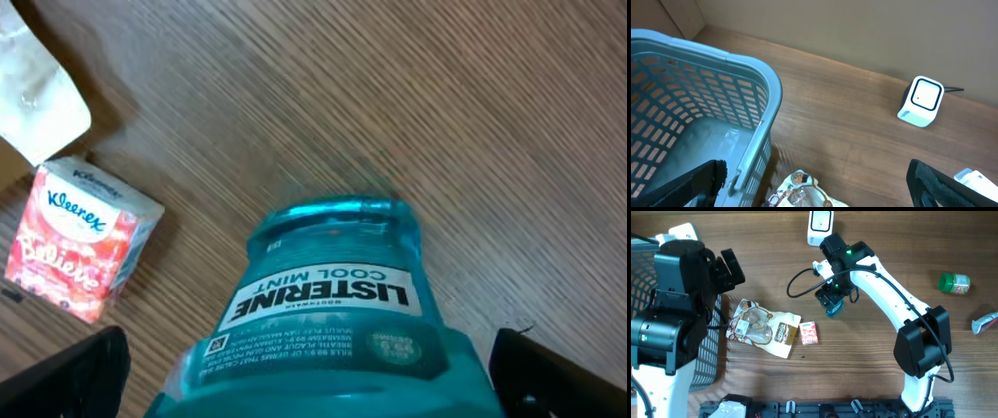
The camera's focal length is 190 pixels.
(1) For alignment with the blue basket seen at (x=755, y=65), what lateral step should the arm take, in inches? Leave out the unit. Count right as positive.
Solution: -3.5
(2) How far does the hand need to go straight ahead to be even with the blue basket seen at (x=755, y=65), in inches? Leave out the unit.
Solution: 8.1
